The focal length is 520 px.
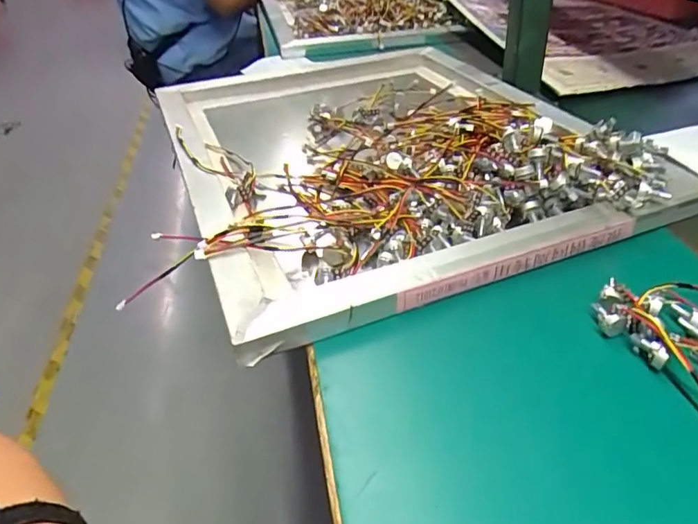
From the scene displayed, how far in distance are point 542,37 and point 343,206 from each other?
0.343m

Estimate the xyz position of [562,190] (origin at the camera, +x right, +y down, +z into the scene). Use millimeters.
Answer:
(174, -58, 417)

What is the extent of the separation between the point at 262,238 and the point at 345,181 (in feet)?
0.376

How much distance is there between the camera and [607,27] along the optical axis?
1007mm

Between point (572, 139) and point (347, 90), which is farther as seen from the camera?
point (347, 90)

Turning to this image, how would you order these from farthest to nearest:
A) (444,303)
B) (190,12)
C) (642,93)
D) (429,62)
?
(190,12), (429,62), (642,93), (444,303)

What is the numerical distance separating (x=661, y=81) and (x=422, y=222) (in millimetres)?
561

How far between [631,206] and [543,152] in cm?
8.1

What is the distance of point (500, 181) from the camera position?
423mm

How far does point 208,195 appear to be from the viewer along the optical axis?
46.0cm

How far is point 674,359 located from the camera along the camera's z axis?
291mm

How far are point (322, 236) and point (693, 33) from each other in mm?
860

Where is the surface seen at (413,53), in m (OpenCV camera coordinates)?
(0.101, -0.329, 0.822)

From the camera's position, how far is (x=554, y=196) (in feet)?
1.390

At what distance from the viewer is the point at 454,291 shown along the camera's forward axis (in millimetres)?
364

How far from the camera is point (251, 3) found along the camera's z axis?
133.2 centimetres

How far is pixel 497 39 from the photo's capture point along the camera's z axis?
2.839 ft

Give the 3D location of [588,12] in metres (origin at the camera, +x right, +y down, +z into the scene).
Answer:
(0.460, -0.479, 0.980)

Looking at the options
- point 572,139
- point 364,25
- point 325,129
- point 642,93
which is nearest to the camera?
point 572,139

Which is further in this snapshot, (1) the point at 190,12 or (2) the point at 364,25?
(1) the point at 190,12

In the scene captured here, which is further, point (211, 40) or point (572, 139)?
point (211, 40)

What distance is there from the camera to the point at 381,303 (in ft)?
1.125

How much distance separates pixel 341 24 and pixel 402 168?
57.2 centimetres
